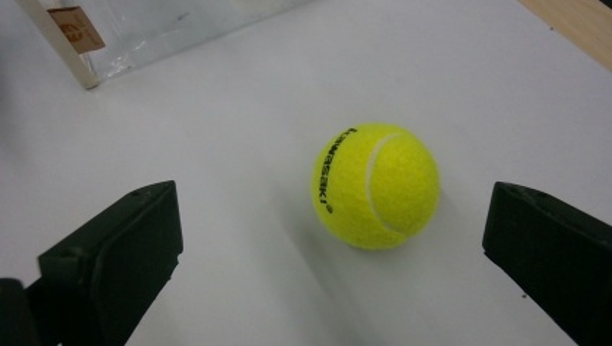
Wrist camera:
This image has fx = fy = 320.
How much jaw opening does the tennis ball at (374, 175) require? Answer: Approximately 5.9 cm.
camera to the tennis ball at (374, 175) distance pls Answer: Approximately 13.7 cm.
